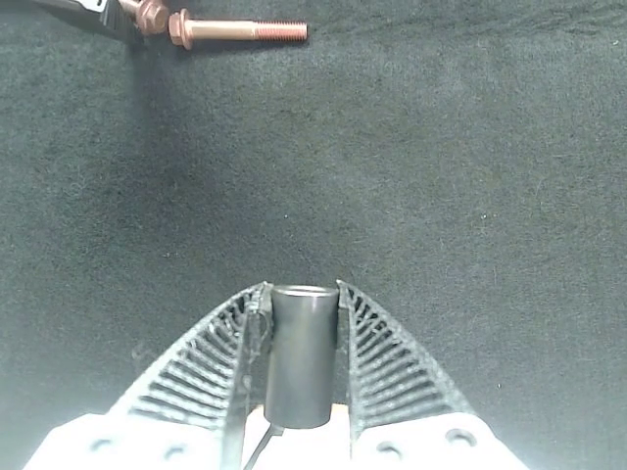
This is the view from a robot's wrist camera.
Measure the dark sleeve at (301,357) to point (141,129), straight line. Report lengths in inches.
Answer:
7.5 inches.
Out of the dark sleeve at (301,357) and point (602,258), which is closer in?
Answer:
The dark sleeve at (301,357).
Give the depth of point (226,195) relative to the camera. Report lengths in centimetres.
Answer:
24.8 centimetres.
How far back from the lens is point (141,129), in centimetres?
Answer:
25.3 centimetres.
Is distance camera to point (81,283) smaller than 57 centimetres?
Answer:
Yes.
